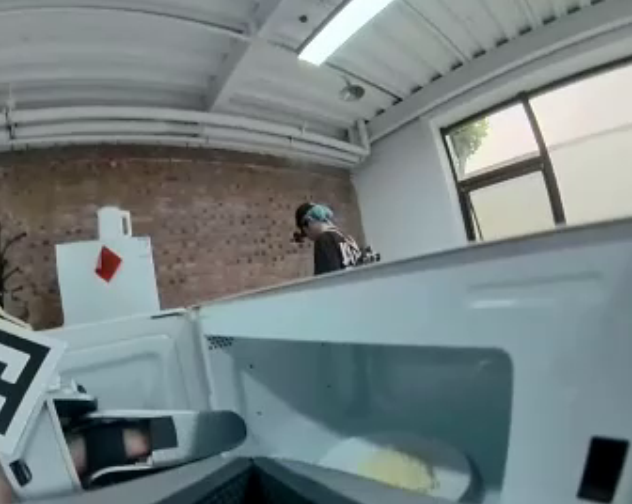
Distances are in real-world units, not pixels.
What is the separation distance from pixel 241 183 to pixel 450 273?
2.69m

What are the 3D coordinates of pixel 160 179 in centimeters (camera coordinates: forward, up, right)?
(210.5, 63.3, -121.9)

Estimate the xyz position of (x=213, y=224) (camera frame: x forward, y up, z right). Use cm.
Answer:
(232.0, 25.1, -85.0)

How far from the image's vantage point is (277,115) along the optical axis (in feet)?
9.32

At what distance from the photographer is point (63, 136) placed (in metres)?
1.52

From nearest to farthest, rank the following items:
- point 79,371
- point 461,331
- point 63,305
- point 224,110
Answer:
point 461,331, point 79,371, point 63,305, point 224,110

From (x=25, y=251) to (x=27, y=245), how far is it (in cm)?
4.3

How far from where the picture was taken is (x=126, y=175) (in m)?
1.93

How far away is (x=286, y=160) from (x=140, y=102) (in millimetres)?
1515

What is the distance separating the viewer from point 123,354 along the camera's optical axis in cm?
20.3

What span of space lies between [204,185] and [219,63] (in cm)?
98.3

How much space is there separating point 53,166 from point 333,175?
280.4 cm

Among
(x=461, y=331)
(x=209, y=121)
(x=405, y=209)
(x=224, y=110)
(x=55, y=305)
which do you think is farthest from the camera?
(x=405, y=209)

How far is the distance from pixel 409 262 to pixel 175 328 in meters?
0.23

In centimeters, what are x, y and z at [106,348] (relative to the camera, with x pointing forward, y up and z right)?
(19.3, -7.9, -18.1)

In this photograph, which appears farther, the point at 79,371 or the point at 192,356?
the point at 192,356

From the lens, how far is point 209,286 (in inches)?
85.53

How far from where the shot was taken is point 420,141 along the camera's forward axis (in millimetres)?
3019

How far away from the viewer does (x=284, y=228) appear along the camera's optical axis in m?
2.80

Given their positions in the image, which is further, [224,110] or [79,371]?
[224,110]

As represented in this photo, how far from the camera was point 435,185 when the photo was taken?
2.94 metres

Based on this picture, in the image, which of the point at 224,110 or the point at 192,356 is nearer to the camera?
the point at 192,356

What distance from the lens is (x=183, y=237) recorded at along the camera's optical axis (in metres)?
2.12
